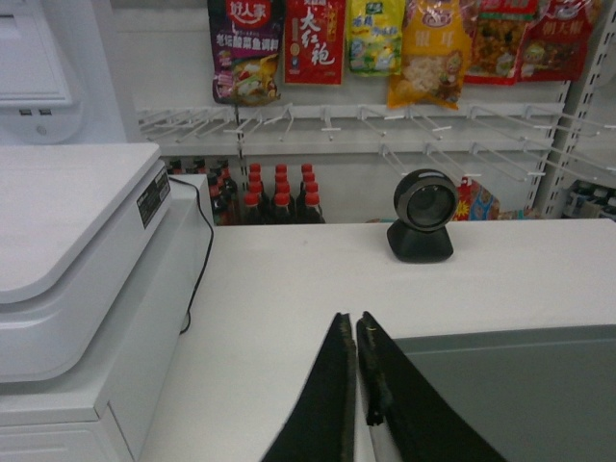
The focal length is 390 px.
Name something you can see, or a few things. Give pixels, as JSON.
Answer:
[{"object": "silver tray", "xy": [520, 395]}]

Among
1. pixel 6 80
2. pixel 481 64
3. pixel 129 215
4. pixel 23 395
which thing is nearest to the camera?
pixel 23 395

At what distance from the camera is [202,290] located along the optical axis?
0.54 metres

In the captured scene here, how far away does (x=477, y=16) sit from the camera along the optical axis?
36.13 inches

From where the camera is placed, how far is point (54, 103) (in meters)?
0.47

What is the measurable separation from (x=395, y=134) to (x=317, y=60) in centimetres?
29.5

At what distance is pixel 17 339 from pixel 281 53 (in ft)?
2.89

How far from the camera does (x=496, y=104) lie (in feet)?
3.47

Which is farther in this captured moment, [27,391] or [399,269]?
[399,269]

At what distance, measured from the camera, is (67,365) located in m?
0.26

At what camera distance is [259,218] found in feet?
2.95

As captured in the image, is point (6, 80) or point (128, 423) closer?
point (128, 423)

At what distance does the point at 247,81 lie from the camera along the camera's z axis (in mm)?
946

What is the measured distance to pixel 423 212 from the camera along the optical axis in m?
0.58

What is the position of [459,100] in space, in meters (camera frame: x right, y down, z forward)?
(0.383, -0.374, 1.046)

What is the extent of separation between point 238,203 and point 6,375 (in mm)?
869

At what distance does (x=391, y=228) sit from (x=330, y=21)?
0.58m

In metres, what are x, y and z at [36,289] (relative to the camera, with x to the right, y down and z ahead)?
(-0.170, 0.031, 0.232)
